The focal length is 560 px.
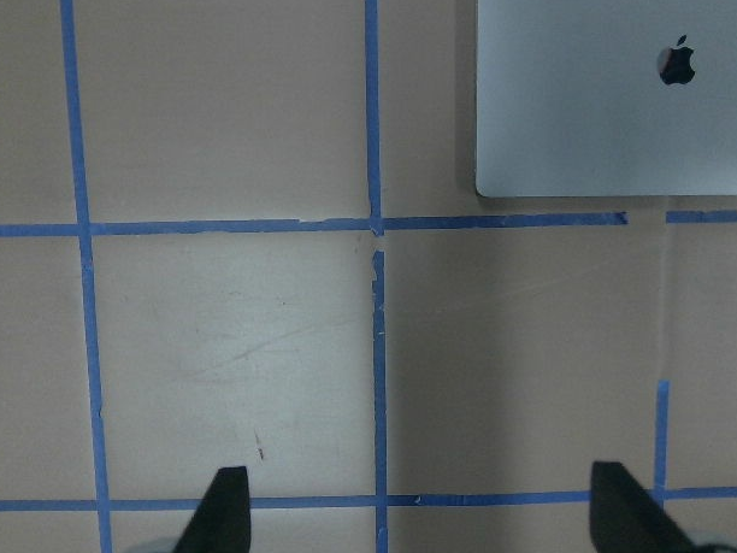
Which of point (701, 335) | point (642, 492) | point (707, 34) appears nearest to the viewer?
point (642, 492)

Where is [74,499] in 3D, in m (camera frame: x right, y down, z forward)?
(-0.258, 0.196, 0.491)

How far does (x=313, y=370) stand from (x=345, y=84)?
9.34 inches

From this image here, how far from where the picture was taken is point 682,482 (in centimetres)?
48.5

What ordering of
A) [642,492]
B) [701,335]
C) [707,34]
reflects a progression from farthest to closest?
[701,335]
[707,34]
[642,492]

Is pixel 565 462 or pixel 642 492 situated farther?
pixel 565 462

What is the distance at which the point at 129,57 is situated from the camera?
44.8cm

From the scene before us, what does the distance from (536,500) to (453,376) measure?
13.4cm

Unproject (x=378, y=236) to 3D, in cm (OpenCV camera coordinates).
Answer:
(0.8, -3.3, 46.3)

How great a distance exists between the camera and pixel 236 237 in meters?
0.464

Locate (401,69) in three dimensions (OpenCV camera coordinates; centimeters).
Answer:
(2.7, -16.6, 44.7)

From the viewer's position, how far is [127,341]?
474mm

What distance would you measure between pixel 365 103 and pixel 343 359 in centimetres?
21.3

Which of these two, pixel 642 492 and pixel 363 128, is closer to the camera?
pixel 642 492

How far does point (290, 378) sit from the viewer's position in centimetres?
47.8

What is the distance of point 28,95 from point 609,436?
0.562m

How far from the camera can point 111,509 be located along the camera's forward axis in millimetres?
492

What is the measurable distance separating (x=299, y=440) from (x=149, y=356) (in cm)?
14.6

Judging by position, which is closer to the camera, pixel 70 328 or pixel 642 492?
pixel 642 492

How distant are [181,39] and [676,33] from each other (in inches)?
15.37

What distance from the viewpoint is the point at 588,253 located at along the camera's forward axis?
463 mm

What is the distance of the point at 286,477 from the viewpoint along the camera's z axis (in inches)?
19.20

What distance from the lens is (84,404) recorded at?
1.578 ft
